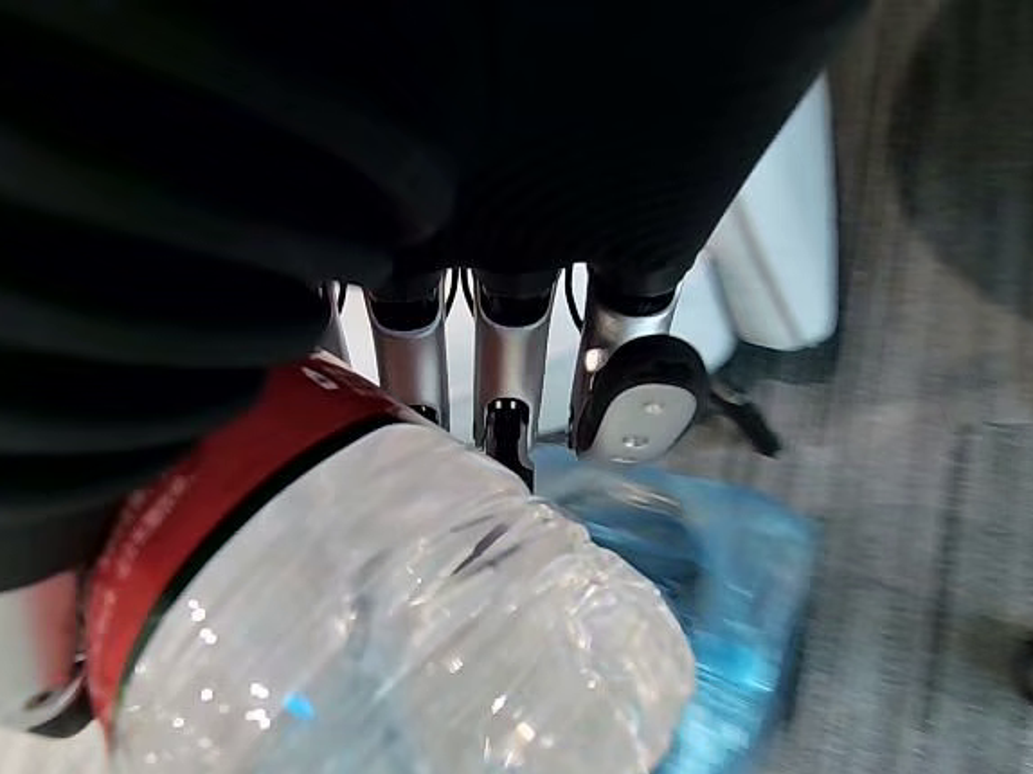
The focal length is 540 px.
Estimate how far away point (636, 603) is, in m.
0.086
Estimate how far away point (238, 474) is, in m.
0.076
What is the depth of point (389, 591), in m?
0.074
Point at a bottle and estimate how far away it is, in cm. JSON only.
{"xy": [364, 656], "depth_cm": 7.2}
